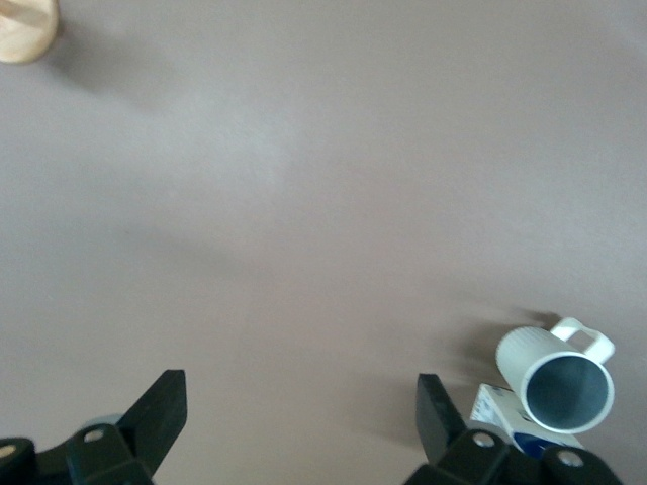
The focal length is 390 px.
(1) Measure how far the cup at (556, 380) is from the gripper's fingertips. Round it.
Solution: 40 centimeters
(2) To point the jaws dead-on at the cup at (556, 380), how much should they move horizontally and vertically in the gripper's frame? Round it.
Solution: 27 centimeters right / 11 centimeters down
